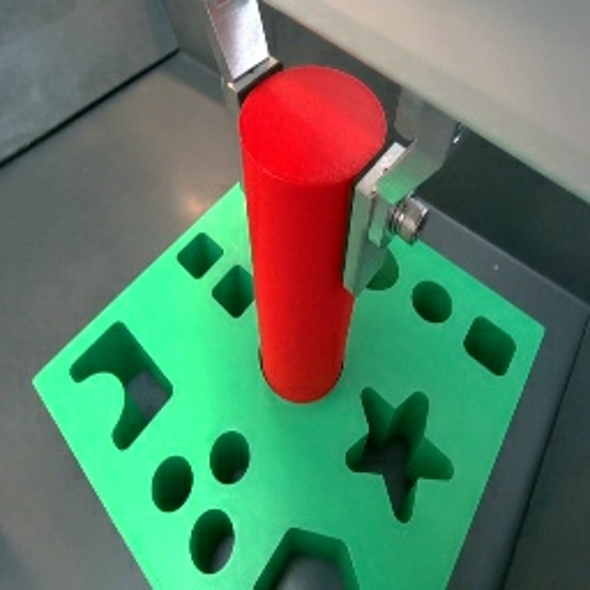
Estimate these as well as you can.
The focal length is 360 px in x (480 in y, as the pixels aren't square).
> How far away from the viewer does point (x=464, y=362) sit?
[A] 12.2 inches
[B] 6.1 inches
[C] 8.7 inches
C
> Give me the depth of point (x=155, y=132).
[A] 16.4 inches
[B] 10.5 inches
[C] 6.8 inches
A
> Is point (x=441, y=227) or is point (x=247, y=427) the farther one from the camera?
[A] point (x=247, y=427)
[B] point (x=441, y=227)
B
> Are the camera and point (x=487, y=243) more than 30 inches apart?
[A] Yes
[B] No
B
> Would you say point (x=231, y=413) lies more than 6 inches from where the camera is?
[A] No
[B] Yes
B
